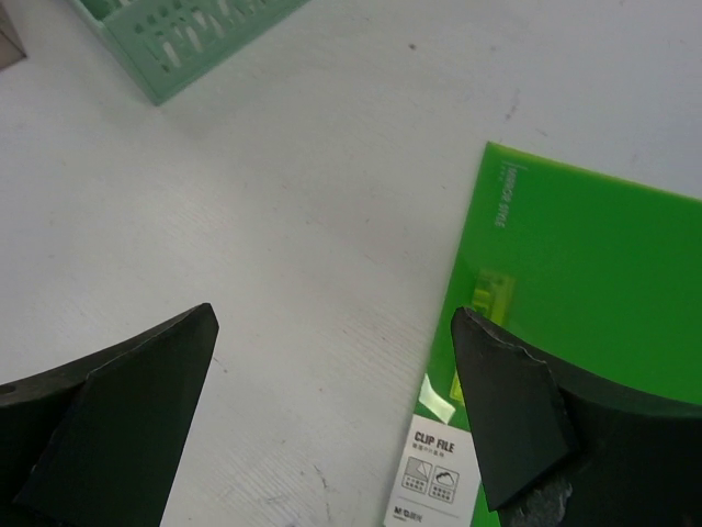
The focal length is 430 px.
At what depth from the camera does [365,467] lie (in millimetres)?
291

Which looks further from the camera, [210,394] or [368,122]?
[368,122]

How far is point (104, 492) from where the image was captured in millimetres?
83

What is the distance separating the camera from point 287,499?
0.289 metres

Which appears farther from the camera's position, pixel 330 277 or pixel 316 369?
pixel 330 277

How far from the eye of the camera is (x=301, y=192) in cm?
36.0

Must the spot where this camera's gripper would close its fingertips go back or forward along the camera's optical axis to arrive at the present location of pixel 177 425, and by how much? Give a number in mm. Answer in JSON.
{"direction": "back", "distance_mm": 32}

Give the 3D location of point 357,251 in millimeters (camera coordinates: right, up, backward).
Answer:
(4, 14, -340)

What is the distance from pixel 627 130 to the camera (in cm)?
35.6

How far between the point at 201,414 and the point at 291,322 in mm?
92

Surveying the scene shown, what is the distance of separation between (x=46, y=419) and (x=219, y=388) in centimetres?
26.0

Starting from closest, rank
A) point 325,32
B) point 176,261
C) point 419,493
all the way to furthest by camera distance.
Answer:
point 419,493, point 176,261, point 325,32

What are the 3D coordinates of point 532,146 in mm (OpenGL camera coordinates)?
(152, 103, -358)

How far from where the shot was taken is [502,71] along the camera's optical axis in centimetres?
38.3

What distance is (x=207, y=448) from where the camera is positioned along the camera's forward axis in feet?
0.991

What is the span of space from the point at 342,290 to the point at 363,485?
138 millimetres

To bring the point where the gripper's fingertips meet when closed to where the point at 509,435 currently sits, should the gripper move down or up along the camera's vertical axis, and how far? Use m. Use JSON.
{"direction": "down", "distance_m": 0.021}

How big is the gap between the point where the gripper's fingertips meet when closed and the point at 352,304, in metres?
0.178

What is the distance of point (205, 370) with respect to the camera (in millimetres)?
141

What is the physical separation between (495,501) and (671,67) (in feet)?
1.410

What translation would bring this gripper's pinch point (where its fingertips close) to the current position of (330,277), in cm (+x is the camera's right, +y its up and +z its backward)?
(-1.0, 1.1, -18.6)

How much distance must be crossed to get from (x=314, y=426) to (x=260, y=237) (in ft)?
0.499

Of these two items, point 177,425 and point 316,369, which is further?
point 316,369

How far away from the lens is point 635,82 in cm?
37.0

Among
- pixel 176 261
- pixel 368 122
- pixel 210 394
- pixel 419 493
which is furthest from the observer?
pixel 368 122

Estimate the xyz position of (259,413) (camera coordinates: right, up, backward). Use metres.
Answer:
(-0.066, -0.103, -0.307)

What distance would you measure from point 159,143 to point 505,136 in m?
0.304
